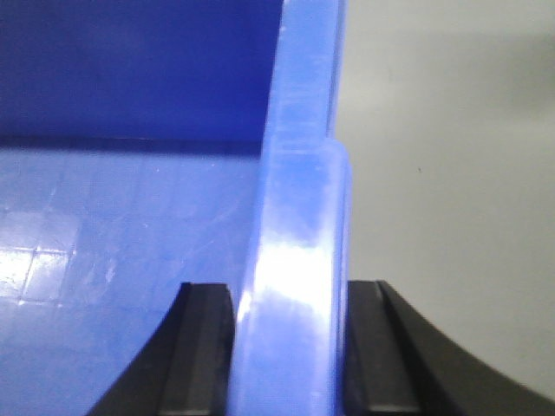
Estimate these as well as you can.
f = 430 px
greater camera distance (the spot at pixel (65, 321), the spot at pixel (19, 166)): spot at pixel (19, 166)
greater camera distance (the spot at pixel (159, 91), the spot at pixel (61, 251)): spot at pixel (61, 251)
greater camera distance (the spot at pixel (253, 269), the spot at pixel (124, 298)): spot at pixel (124, 298)
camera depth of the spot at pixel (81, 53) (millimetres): 241
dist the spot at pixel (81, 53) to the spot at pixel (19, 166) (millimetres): 142
